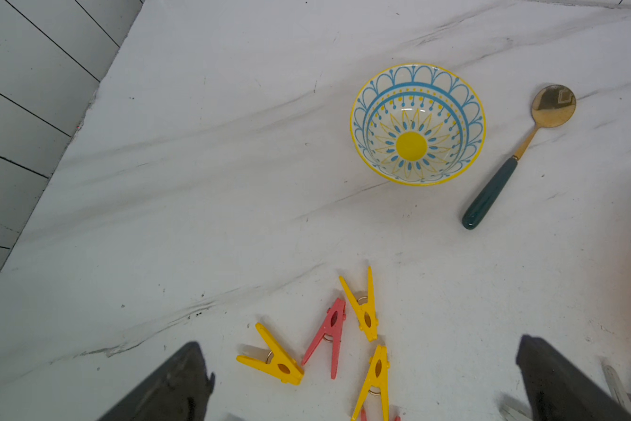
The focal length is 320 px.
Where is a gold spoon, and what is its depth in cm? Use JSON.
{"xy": [555, 100], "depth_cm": 32.9}
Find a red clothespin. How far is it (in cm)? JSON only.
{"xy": [331, 329], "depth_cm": 26.2}
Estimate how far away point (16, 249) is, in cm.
30.6
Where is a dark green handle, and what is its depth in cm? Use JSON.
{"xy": [492, 189], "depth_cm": 30.0}
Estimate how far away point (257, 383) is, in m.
0.26
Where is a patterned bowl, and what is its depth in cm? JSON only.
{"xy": [416, 120], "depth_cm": 33.3}
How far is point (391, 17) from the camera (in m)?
0.40
